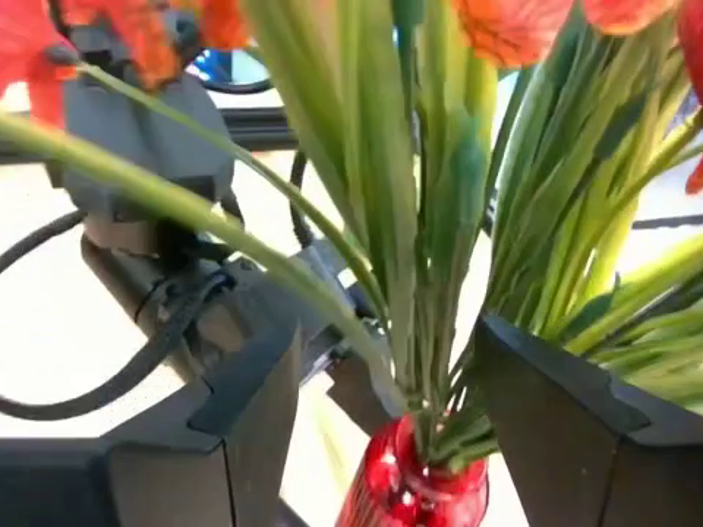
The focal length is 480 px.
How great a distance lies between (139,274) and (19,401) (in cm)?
15.2

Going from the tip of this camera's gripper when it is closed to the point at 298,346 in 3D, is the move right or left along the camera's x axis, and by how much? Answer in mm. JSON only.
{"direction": "left", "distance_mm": 22}

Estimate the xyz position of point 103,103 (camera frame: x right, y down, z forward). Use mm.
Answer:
(-89, -58, 170)

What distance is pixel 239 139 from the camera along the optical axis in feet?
1.76

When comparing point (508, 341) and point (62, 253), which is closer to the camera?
point (508, 341)

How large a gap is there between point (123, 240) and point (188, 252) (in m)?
0.03

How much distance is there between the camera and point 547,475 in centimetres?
7.7

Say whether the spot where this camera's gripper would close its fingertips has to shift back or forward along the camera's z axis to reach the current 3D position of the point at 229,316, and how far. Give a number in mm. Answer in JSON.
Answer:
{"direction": "forward", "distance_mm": 81}

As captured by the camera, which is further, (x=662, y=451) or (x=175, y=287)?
(x=175, y=287)

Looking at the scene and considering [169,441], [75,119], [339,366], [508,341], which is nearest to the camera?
[169,441]

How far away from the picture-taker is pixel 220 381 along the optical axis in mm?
73

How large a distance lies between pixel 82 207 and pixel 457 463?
6.49 inches

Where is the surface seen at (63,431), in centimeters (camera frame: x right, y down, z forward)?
(-17.1, 10.0, 28.3)

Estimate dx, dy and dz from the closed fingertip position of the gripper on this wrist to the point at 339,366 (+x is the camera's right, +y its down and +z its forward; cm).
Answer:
(-1.8, 3.8, 14.7)

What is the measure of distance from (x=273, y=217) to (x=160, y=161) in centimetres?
29.6

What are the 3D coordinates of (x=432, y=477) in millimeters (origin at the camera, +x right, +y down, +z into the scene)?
(28, 74, 163)

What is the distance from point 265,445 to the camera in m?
0.07

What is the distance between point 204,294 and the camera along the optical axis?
0.679 feet

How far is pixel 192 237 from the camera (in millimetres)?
215

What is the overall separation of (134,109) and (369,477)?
16.3cm

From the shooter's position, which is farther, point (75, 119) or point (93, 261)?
point (93, 261)

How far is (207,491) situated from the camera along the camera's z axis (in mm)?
52

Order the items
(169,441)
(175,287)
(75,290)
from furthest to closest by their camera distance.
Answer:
(75,290)
(175,287)
(169,441)

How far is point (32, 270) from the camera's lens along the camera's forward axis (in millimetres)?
368

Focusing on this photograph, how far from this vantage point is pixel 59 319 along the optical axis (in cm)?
34.0

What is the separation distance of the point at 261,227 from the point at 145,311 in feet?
0.78

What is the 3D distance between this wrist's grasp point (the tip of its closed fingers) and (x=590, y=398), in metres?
0.05
